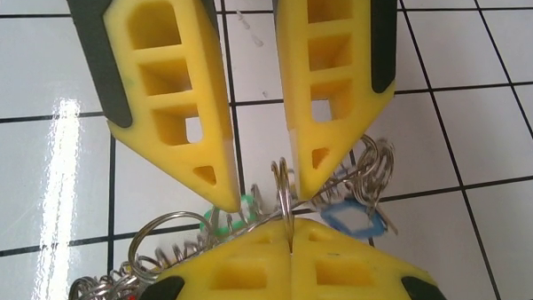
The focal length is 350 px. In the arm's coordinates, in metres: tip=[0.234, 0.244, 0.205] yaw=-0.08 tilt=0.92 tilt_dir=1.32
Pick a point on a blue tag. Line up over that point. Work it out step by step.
Blue tag: at (338, 216)
Where the gripper would land: (236, 262)
Error right in the image ~ 0.082 m
Error up in the image ~ 0.035 m
Image right, in the arm's axes = (cos(yaw), sin(yaw)) = (cos(-0.08), sin(-0.08)) = (0.997, -0.080)
Image up, in the arm's axes = (-sin(yaw), cos(yaw)) = (0.080, 0.997)
Move = error right * image right + error up * image up = 0.082 * (0.997, -0.080) + 0.035 * (0.080, 0.997) = (0.085, 0.028) m
Target = tip + move = (0.234, 0.244) + (0.085, 0.028) = (0.319, 0.272) m
Length of the move = sqrt(0.085**2 + 0.028**2) = 0.089 m
Already lined up (within 0.02 m)? 0.089 >= 0.02, so no
